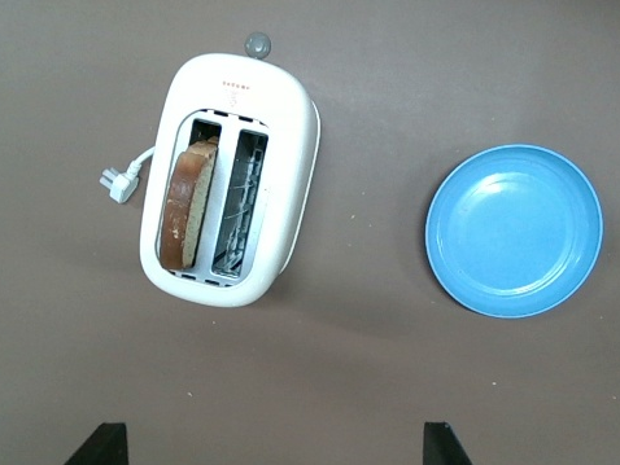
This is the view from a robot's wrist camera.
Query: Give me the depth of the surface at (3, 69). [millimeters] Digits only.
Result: 595
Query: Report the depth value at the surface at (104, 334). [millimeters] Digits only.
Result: 629
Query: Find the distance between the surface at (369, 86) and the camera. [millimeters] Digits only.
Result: 577
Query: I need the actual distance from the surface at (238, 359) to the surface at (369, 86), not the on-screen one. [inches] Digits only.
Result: 14.4
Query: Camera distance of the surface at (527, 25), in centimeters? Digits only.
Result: 56.1
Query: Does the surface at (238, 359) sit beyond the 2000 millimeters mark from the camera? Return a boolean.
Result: False
